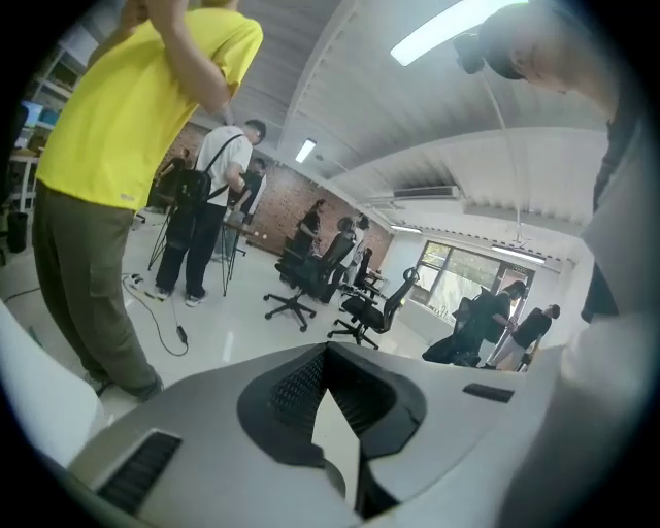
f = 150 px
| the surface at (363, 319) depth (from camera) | 161.5 centimetres |
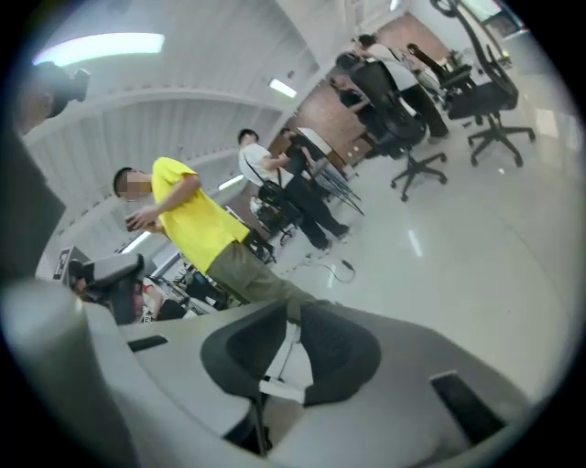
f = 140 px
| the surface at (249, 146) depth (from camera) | 116.8 centimetres |
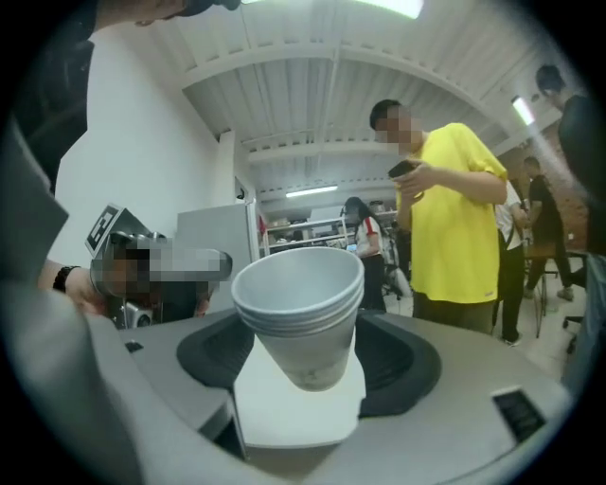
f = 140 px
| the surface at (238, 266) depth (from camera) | 82.6 centimetres |
